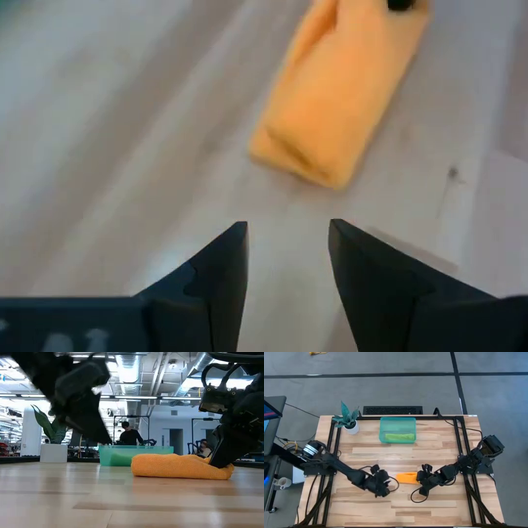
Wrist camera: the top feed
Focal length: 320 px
To line up with the roll at (338, 93), the gripper must shift right.
Going by the hand-eye camera, the hand must shift toward the roll at (338, 93) up.
